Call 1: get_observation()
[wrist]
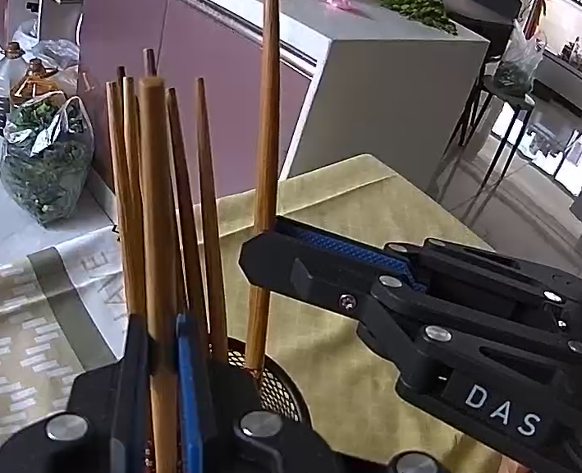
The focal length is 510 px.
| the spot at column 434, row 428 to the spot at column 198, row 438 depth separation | 0.263 meters |
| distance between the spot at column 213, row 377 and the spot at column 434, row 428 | 0.293 meters |
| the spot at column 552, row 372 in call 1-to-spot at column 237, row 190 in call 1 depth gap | 0.815 meters |
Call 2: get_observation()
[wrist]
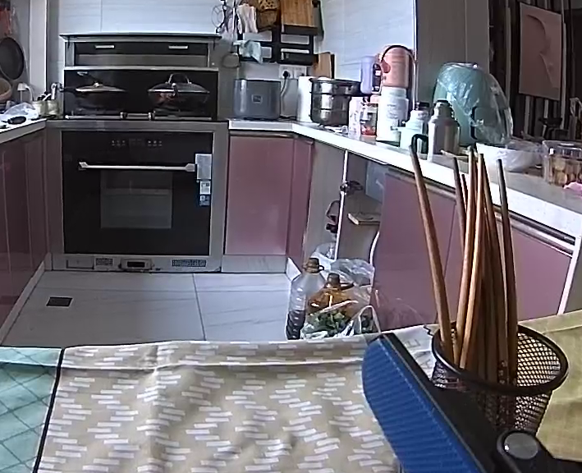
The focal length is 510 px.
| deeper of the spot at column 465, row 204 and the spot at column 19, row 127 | the spot at column 19, row 127 |
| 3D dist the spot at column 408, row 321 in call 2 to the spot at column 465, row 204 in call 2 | 1.121 meters |
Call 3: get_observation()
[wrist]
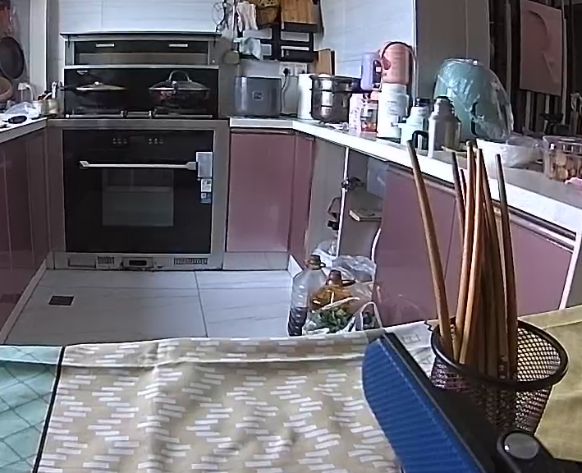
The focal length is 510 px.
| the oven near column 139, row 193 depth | 2.434 meters |
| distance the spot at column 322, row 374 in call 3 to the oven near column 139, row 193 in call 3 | 2.184 meters |
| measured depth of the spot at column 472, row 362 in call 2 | 0.297 meters |
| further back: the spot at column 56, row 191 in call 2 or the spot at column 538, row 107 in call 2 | the spot at column 538, row 107 in call 2 |
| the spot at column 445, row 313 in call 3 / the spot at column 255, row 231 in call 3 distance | 2.365 meters |
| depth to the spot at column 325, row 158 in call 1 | 0.860 meters |
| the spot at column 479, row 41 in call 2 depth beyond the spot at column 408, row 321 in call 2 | 1.930 meters |
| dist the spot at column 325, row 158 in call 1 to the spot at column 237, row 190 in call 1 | 0.184 meters |
